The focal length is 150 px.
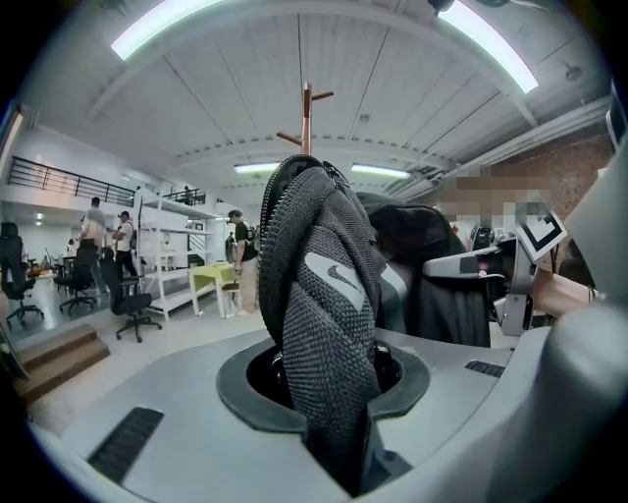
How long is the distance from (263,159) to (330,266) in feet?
10.32

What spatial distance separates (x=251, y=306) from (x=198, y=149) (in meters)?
3.01

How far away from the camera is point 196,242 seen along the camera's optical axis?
3.26 metres

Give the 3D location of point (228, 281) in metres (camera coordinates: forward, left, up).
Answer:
(2.031, 1.319, -0.452)

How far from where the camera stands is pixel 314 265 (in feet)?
0.23

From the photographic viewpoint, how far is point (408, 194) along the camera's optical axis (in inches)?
146.83

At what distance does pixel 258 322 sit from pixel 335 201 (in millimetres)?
2400

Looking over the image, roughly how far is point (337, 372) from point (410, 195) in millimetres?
4993

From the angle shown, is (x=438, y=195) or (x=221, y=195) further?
(x=221, y=195)

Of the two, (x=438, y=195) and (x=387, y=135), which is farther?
(x=438, y=195)

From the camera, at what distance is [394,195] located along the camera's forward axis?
13.013ft

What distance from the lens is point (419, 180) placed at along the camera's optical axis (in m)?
2.84

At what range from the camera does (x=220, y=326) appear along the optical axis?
178.5 cm

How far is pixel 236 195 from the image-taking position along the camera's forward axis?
3941 mm

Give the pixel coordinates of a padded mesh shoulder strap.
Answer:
(329, 304)

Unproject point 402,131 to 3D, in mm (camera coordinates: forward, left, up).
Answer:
(1755, -1381, 1908)

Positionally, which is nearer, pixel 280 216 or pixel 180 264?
pixel 280 216

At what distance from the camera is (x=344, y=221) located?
0.09 meters
